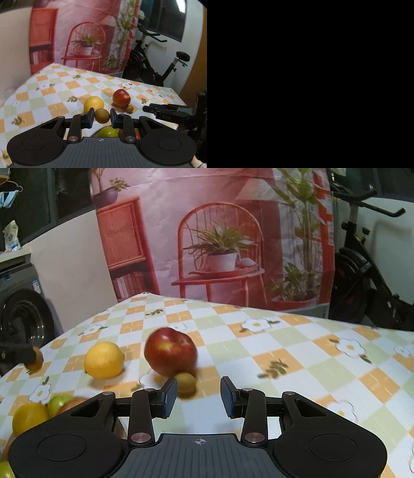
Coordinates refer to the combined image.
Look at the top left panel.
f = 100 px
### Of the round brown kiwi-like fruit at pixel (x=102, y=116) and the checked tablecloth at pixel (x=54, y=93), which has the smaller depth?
The round brown kiwi-like fruit is closest.

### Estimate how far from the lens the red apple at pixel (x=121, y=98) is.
It's about 299 mm away.

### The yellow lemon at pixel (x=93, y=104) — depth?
I'd say 258 mm.

